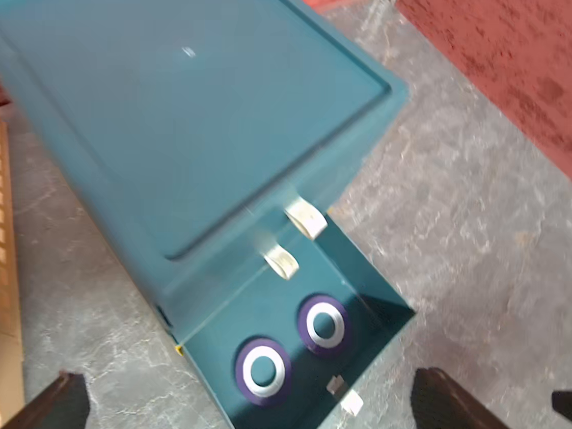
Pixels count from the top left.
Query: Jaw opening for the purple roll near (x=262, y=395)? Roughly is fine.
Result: 5 centimeters.
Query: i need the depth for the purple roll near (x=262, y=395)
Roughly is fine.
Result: 32 centimeters.
